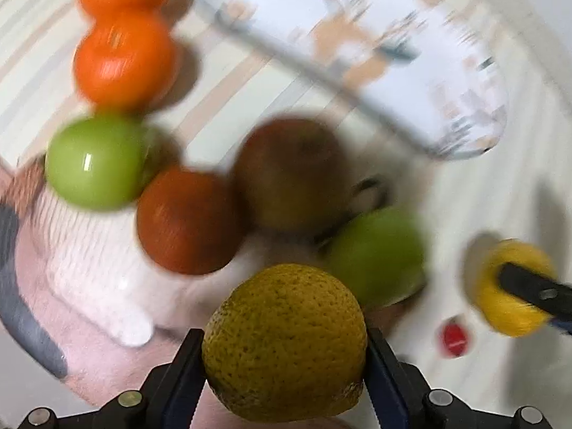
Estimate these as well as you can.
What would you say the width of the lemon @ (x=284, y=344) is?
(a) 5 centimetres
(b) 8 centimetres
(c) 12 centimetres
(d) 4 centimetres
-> a
